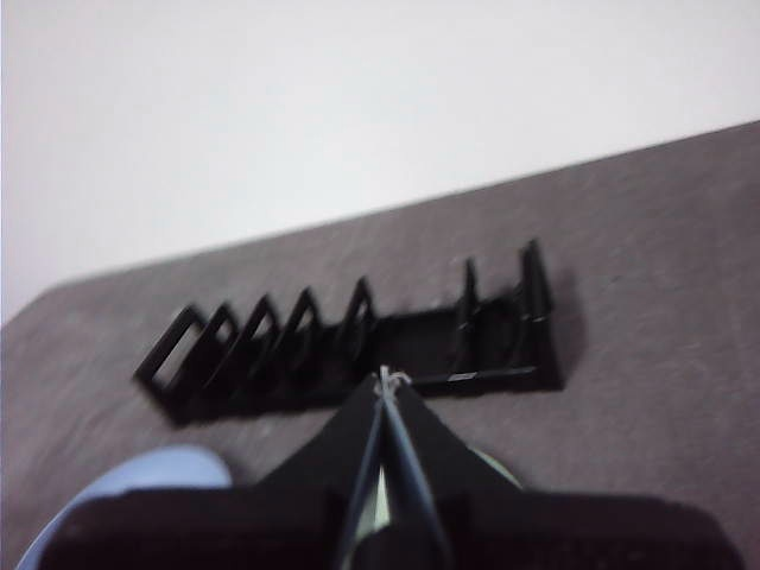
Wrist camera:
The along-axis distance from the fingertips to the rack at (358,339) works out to 37.3 cm.
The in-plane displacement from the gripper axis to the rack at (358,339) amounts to 3.1 cm to the left and 17.8 cm down.
